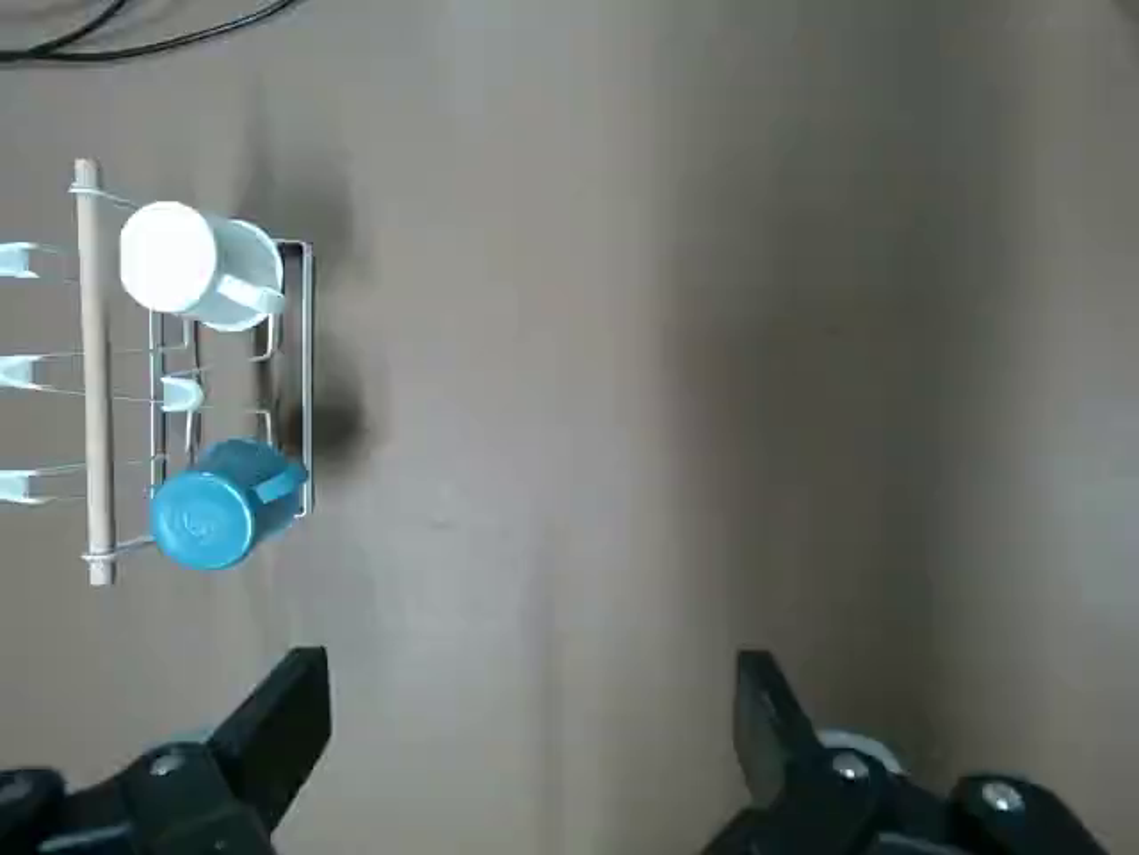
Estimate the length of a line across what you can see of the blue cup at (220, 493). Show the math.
Physical size: about 6.1 cm
Edge pixels: (197, 463), (258, 542)
Size in the image = sqrt((258 - 197)^2 + (542 - 463)^2) = 100 px
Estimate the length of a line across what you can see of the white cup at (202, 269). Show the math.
Physical size: about 6.2 cm
Edge pixels: (189, 315), (217, 218)
Size in the image = sqrt((217 - 189)^2 + (315 - 218)^2) = 101 px
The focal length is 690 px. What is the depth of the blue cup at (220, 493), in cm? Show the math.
Distance from the camera = focal length * physical size / size in the image = 690 * 6.1 / 100 = 42.1 cm
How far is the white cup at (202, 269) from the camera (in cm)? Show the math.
Distance from the camera = focal length * physical size / size in the image = 690 * 6.2 / 101 = 42.4 cm
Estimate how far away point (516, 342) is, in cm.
57.4
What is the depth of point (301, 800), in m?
0.612
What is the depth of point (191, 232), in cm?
40.8
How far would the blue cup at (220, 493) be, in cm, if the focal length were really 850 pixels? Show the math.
Distance from the camera = focal length * physical size / size in the image = 850 * 6.1 / 100 = 51.9 cm
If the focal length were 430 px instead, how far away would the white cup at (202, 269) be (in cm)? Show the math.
Distance from the camera = focal length * physical size / size in the image = 430 * 6.2 / 101 = 26.4 cm
